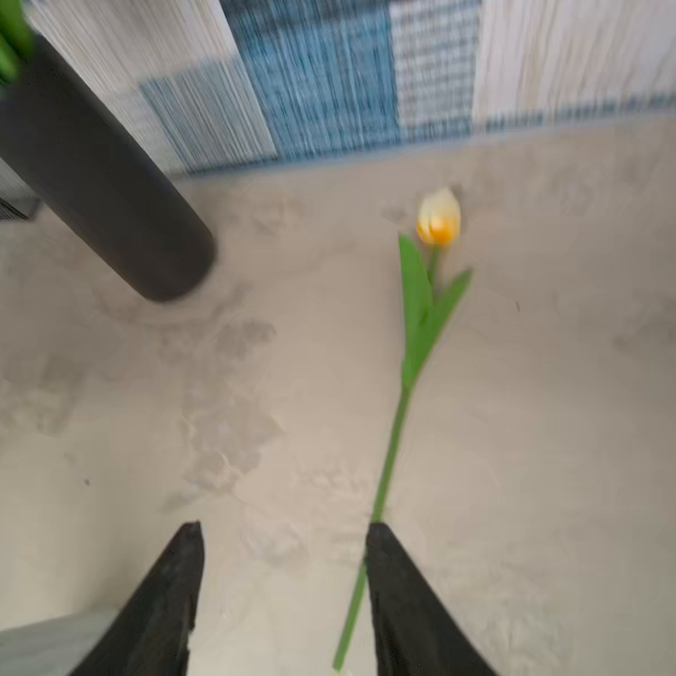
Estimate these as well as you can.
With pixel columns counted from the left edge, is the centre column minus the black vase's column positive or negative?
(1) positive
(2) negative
(1)
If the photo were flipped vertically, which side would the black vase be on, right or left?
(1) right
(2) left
(2)
